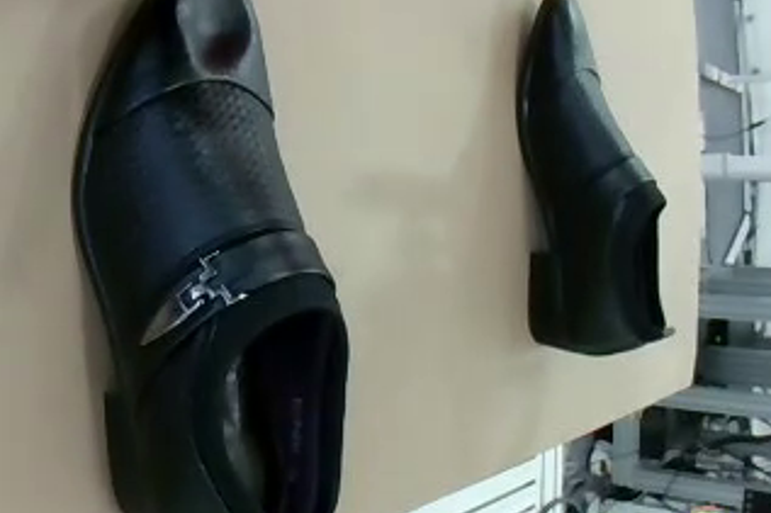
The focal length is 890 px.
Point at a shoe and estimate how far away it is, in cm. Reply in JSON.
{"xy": [212, 283], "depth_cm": 34.5}
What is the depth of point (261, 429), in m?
0.378
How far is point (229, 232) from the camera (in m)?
0.352
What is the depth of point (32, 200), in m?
0.363
